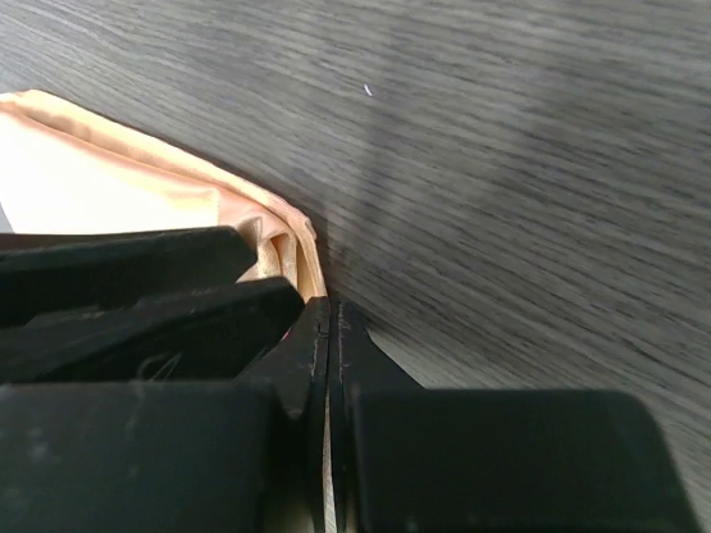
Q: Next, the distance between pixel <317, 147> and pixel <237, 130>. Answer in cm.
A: 3.5 cm
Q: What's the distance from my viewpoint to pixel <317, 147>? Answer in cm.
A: 14.0 cm
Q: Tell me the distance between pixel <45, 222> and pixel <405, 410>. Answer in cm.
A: 28.5 cm
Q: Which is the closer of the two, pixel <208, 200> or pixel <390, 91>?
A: pixel <390, 91>
